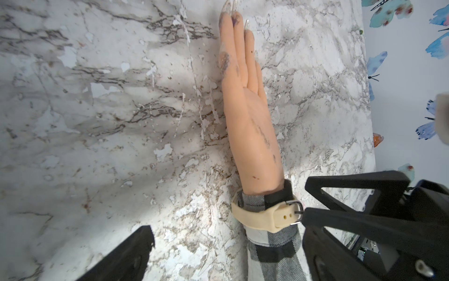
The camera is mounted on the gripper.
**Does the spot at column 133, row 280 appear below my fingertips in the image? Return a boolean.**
true

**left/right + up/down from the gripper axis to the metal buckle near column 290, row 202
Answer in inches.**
2.4 inches to the right, then 1.0 inches down

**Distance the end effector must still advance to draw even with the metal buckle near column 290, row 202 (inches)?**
1.8 inches

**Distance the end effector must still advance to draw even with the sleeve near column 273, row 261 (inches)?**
0.8 inches

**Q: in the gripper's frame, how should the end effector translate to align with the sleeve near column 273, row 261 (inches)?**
1.7 inches to the right, then 2.6 inches down

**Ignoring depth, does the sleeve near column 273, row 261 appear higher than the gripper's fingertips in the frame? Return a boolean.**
false

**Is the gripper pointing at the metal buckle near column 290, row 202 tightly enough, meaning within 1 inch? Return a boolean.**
false

